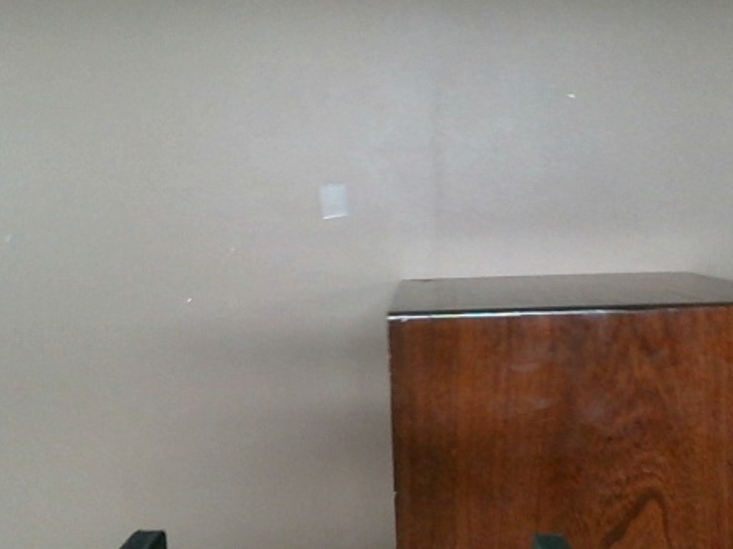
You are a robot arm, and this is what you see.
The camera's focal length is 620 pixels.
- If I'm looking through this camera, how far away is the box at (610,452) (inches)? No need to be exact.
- 14 in
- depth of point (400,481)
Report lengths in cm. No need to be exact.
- 37 cm
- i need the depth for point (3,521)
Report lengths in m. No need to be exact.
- 0.63 m
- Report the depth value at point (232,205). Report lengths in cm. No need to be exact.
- 58 cm
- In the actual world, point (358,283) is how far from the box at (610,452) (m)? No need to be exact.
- 0.28 m
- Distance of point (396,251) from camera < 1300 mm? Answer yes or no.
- Yes
